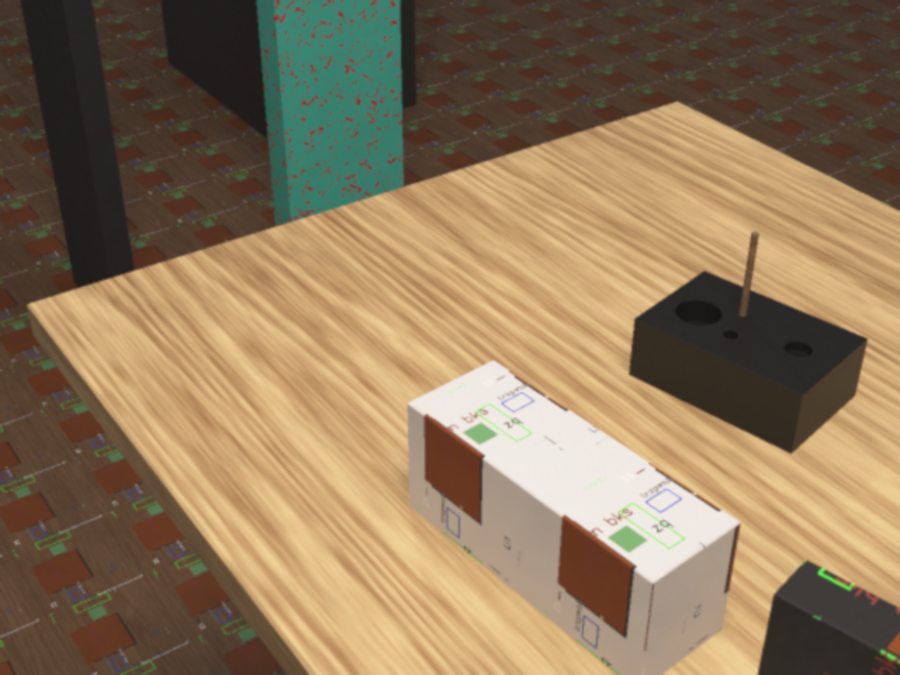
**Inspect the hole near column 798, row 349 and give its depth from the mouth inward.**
0.6 cm

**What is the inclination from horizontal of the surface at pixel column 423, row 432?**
90 deg

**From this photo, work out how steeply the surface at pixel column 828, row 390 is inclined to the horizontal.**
90 deg

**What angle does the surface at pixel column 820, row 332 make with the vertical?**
90 deg

